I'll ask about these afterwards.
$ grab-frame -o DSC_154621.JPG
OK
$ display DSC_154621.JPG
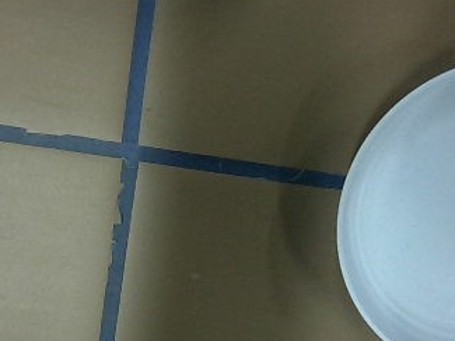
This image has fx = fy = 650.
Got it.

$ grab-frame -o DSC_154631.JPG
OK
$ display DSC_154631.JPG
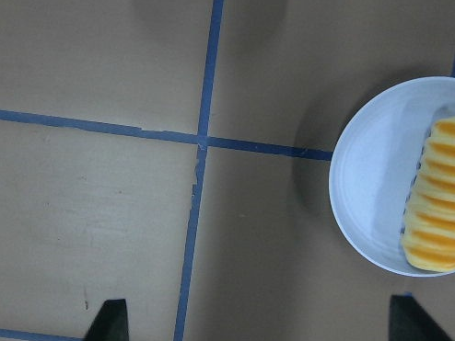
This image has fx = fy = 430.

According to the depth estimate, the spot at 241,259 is 46.0 cm from the camera.
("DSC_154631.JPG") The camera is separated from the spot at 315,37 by 41.6 cm.
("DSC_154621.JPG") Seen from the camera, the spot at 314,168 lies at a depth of 40.7 cm.
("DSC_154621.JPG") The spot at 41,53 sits 38.3 cm from the camera.
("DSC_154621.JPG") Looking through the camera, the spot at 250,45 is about 39.0 cm away.
